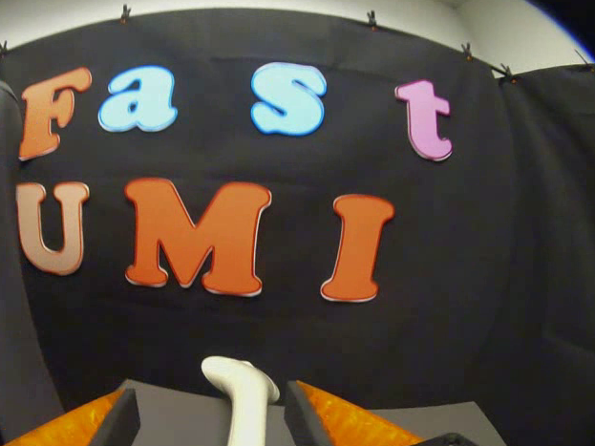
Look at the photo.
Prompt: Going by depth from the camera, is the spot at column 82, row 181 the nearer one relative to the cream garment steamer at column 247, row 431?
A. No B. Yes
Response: A

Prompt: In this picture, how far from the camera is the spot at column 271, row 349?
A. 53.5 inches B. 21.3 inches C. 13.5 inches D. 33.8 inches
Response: D

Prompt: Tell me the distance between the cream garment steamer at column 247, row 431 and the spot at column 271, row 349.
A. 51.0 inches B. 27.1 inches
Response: B

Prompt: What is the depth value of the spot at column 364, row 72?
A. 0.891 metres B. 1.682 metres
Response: A

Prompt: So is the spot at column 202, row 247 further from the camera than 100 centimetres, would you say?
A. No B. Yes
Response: A

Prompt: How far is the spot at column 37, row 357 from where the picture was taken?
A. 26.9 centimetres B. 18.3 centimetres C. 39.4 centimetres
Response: B

